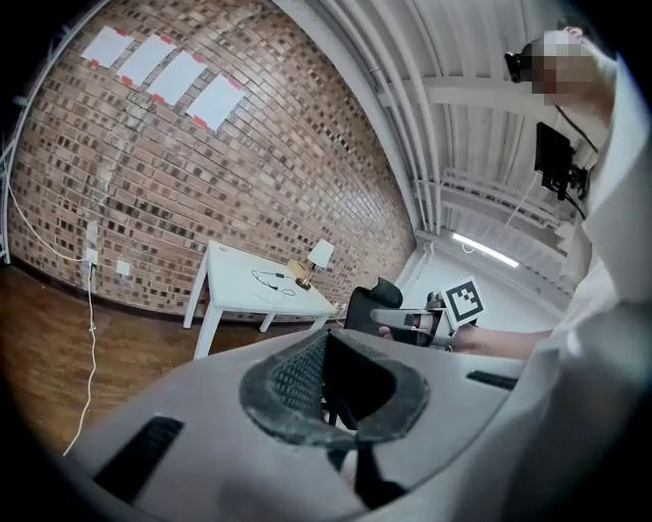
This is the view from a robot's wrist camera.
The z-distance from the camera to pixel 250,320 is 1366 mm.
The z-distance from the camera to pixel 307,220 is 1297 mm.
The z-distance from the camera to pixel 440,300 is 225 mm.
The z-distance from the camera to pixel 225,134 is 645 mm.
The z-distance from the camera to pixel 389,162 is 1618 mm.
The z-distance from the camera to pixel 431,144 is 1155 mm.
